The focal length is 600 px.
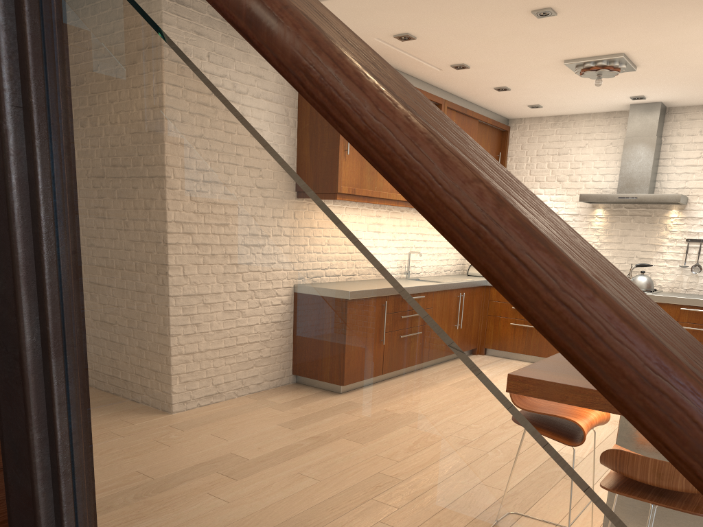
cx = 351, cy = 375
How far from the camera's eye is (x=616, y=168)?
6.64 metres

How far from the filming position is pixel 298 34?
0.39 metres

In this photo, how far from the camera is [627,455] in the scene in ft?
6.27

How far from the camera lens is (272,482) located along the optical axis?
0.54 m

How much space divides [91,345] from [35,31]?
13.5 inches

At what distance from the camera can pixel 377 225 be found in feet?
20.3

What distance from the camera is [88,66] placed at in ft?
1.99

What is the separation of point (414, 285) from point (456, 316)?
0.97 meters

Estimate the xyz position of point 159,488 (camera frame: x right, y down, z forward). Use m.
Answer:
(-0.21, 0.12, 0.66)

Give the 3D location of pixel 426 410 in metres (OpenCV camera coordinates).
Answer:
(0.05, 0.03, 0.43)

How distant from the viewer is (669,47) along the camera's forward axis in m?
4.35

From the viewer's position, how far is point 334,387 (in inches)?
19.0

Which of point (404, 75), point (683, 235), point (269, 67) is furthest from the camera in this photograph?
point (683, 235)

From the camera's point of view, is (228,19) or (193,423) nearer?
(228,19)

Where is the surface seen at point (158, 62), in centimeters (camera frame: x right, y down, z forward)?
(-17, -28, 54)

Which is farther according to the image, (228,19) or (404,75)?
(404,75)

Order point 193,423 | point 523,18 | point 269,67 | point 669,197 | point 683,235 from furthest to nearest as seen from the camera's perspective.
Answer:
point 683,235
point 669,197
point 269,67
point 523,18
point 193,423

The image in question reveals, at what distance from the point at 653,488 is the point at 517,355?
17.0 feet

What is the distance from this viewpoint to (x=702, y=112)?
6089 millimetres

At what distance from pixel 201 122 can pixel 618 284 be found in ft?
1.23

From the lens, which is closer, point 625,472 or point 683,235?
point 625,472

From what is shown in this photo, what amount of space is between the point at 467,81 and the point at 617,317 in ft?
19.7

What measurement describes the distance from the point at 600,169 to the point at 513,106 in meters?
1.22
